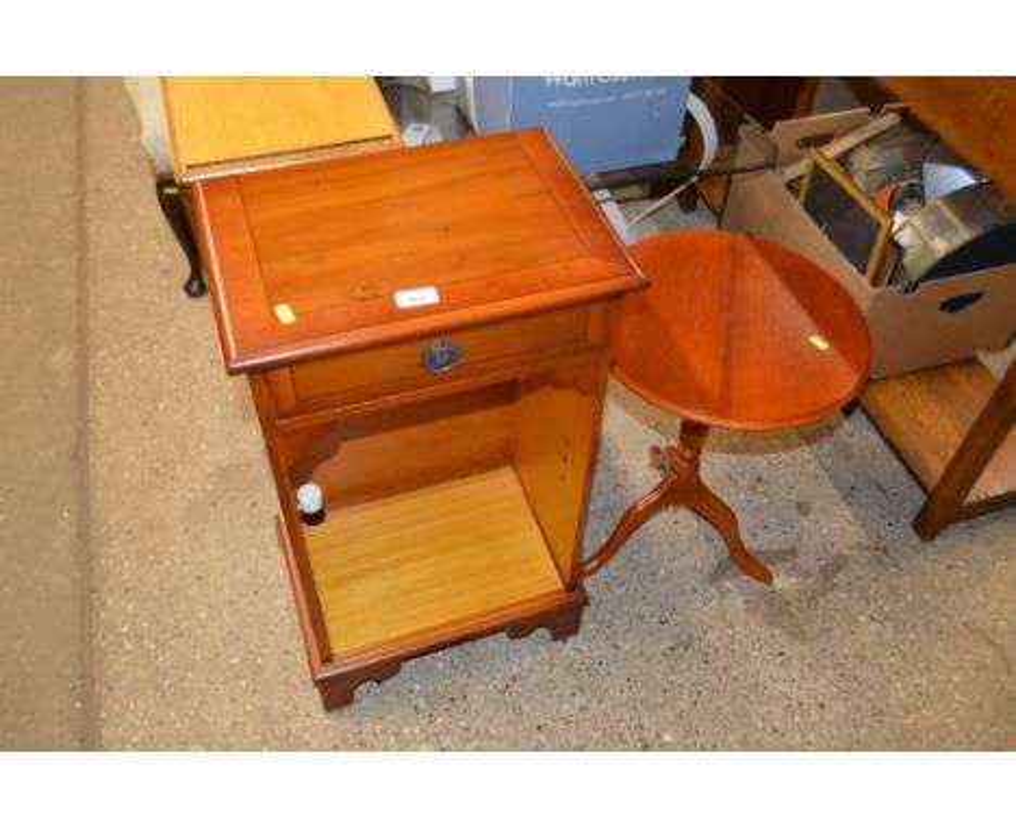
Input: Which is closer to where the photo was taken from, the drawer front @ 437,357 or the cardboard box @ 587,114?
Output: Depth-wise, of the drawer front @ 437,357 and the cardboard box @ 587,114, the nearer is the drawer front.
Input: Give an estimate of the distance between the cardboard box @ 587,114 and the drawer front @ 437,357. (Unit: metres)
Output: The cardboard box @ 587,114 and the drawer front @ 437,357 sit about 0.59 metres from each other.
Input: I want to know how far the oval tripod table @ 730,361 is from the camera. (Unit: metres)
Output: The oval tripod table @ 730,361 lies at roughly 1.82 metres from the camera.
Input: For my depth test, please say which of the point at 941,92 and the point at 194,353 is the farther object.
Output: Between the point at 941,92 and the point at 194,353, the object deeper in the scene is the point at 194,353.
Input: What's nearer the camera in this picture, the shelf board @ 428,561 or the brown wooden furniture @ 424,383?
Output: Looking at the shelf board @ 428,561 and the brown wooden furniture @ 424,383, the camera sits closer to the brown wooden furniture.
